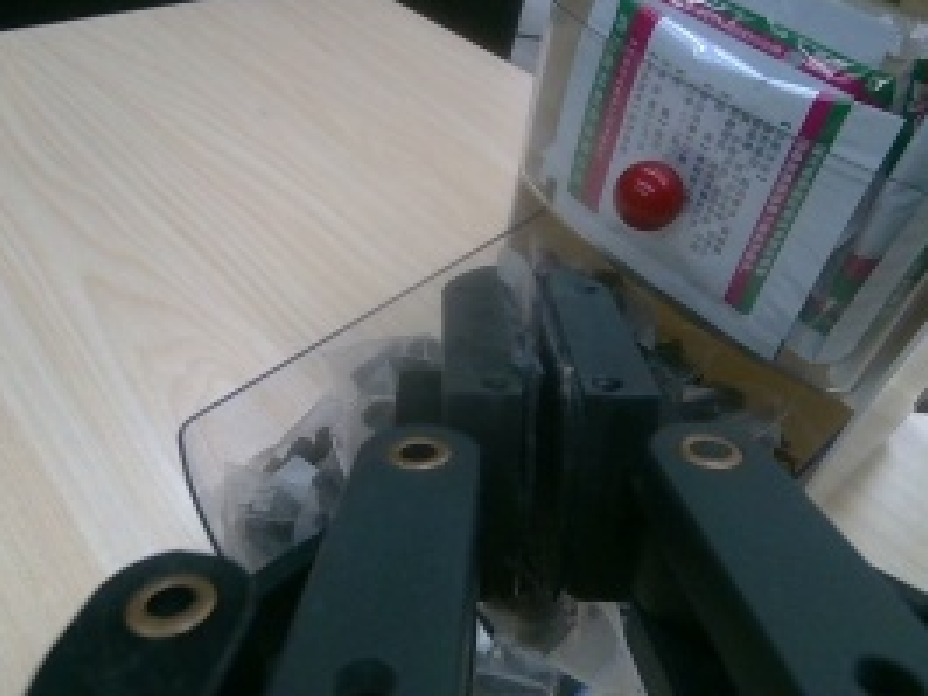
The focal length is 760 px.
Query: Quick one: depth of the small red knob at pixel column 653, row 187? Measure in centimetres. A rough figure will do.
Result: 18
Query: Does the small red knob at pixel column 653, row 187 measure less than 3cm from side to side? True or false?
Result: True.
